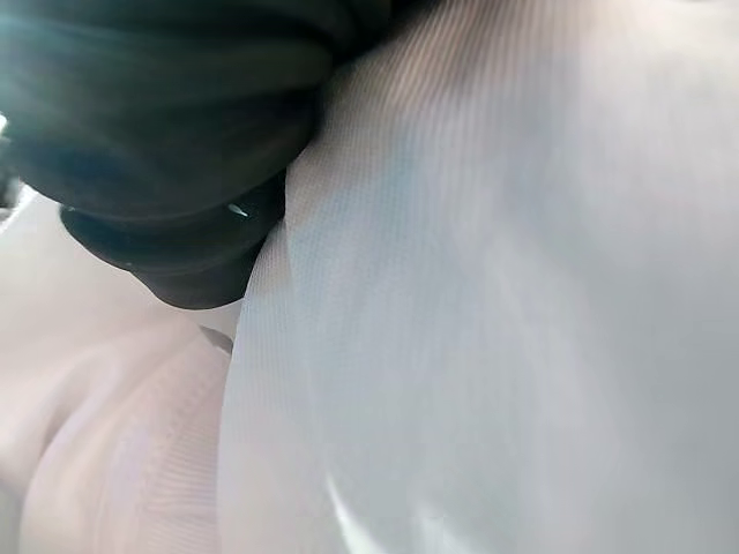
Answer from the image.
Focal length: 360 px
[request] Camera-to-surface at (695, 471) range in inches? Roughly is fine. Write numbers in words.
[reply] Two inches
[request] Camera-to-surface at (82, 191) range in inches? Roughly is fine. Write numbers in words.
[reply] Three inches
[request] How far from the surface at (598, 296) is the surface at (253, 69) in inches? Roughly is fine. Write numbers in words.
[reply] Three inches
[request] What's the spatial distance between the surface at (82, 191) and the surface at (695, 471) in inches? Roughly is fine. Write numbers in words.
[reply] Five inches
